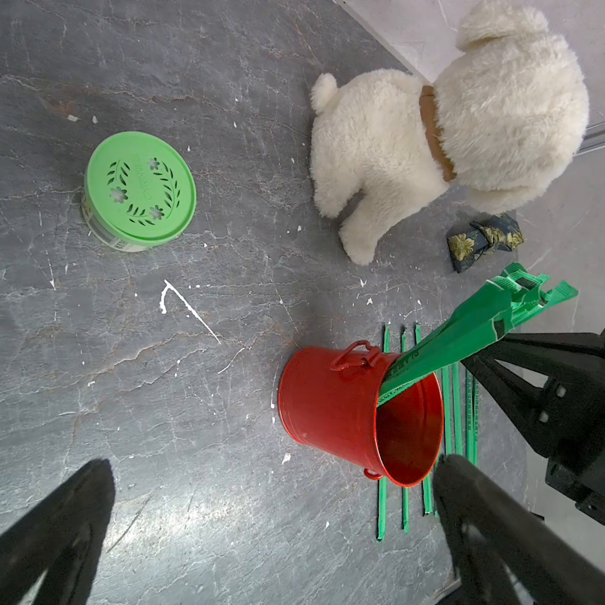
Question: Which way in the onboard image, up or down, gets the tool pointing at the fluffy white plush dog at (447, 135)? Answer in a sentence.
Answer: The gripper should go up.

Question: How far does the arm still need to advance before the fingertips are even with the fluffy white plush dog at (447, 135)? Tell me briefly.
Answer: Something like 10.0 in.

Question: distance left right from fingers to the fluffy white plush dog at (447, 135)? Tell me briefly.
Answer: Roughly 5.8 in to the right.

